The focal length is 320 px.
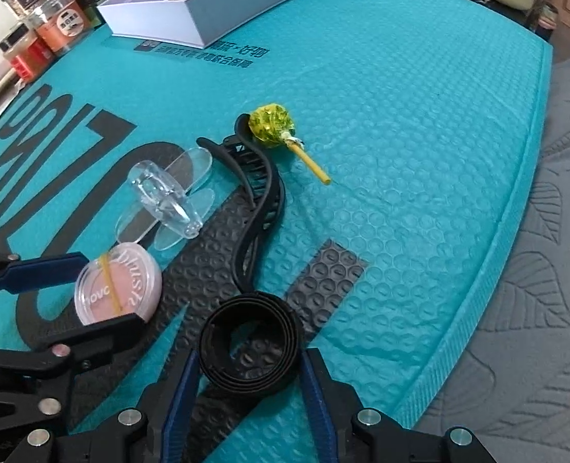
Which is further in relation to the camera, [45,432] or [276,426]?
[276,426]

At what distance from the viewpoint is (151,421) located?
2.63 inches

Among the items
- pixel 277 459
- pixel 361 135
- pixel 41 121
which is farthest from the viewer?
pixel 41 121

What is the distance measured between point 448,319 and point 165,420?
123mm

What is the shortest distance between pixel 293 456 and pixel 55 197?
25.2 centimetres

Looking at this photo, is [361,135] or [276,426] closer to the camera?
[276,426]

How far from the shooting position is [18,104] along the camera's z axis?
341 mm

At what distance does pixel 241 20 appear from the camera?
0.278 metres

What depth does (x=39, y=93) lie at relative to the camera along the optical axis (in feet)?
1.078

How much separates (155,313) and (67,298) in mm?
71

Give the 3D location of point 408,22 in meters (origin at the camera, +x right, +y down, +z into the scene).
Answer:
(0.126, -0.208, 0.245)

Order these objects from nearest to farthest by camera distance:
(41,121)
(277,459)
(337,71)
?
(277,459) → (337,71) → (41,121)

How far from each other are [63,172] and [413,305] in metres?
0.277

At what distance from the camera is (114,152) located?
21.7cm

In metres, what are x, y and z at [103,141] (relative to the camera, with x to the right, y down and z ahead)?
(-0.148, -0.081, 0.227)

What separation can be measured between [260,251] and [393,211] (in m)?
0.072

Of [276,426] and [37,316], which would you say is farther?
[37,316]

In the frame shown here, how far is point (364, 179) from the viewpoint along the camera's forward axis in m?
0.170

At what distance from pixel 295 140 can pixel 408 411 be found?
0.139m

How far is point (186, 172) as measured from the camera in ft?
0.629

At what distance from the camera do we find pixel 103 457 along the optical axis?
0.162 feet

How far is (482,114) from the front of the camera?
18.0 centimetres

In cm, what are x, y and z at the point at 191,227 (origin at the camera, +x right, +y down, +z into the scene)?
(-5.0, -0.3, 16.7)
